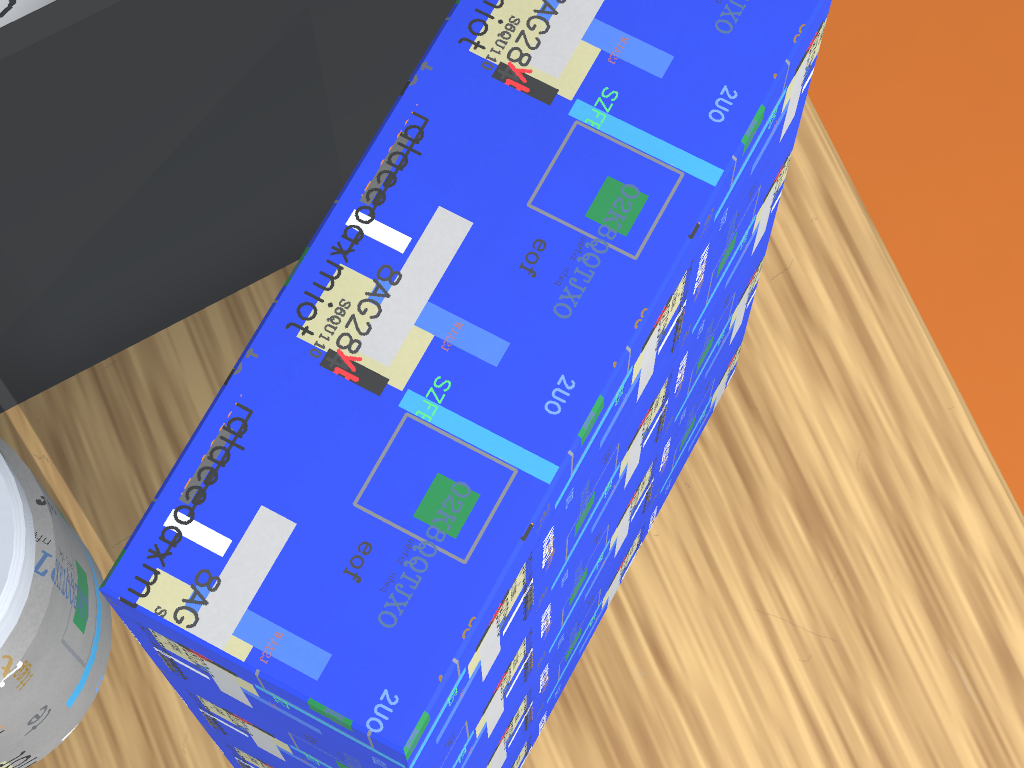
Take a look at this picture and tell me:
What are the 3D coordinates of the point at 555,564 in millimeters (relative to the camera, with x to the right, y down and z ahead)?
(8, 34, 440)

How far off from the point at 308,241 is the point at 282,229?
1.7 cm

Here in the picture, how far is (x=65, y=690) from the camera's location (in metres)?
0.561

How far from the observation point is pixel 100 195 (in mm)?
538

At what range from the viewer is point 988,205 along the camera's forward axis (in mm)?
1296

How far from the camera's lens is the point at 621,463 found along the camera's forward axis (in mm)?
464

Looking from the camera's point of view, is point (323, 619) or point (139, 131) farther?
point (139, 131)

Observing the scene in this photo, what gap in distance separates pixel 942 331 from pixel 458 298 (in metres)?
0.913

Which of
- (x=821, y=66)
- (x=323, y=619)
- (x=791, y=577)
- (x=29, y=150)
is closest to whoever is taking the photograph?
(x=323, y=619)

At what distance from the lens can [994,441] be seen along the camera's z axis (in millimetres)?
1253

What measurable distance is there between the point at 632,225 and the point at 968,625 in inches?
9.48

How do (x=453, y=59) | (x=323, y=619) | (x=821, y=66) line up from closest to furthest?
(x=323, y=619) → (x=453, y=59) → (x=821, y=66)

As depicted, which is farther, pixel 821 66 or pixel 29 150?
pixel 821 66

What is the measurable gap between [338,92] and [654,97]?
165mm

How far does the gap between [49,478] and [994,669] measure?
24.9 cm

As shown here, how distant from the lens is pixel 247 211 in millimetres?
587

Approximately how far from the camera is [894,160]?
1305 millimetres

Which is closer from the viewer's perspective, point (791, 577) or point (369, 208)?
point (369, 208)

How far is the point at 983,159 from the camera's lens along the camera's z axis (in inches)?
51.36

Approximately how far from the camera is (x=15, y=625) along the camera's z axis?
1.689ft

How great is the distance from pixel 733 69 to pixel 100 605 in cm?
24.8

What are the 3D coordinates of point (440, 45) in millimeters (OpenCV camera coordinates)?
(-12, -59, 408)

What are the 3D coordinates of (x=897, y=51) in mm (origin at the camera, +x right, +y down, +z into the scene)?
(218, -188, 1326)
